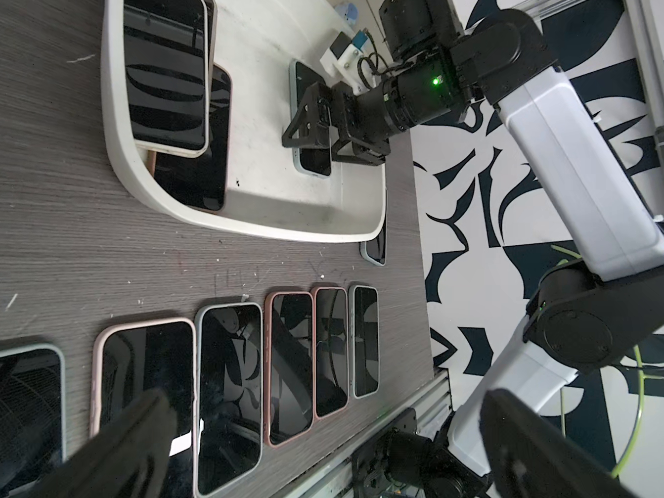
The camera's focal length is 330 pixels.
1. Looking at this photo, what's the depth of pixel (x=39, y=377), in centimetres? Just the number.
21.0
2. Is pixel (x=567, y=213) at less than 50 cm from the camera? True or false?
True.
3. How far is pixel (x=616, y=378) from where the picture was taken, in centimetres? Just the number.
62.9
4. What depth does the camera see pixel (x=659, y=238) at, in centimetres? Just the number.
27.6
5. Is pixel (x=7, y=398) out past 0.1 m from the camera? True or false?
True.
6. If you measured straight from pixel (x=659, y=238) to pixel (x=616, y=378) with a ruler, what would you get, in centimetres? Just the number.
48.2
